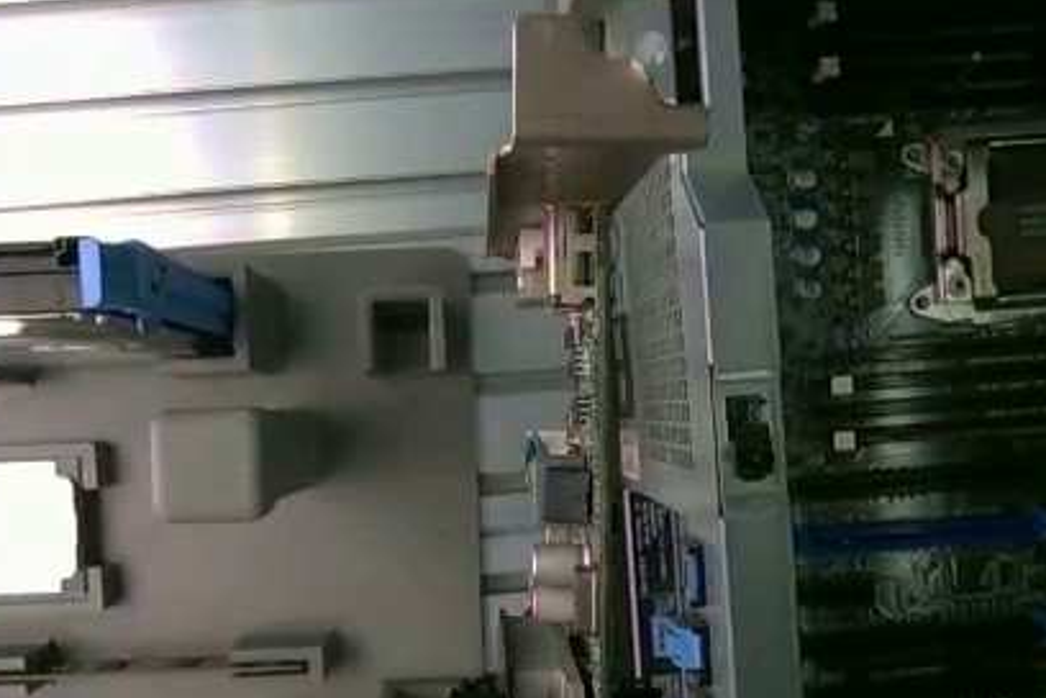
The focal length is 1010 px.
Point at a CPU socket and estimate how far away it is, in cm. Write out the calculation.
Pixel: (1044, 227)
Opposite edges: (1028, 124), (1042, 313)
Span in pixels = √((1042 − 1028)² + (313 − 124)²) = 190 px
True span ≈ 7.2 cm
Depth = focal length × true span ÷ span in pixels = 1010 × 7.2 ÷ 190 = 38.3 cm
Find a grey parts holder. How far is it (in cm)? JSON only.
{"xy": [321, 581], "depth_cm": 39.8}
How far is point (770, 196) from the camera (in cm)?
38.0
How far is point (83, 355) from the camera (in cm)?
32.8
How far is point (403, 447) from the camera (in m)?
0.397
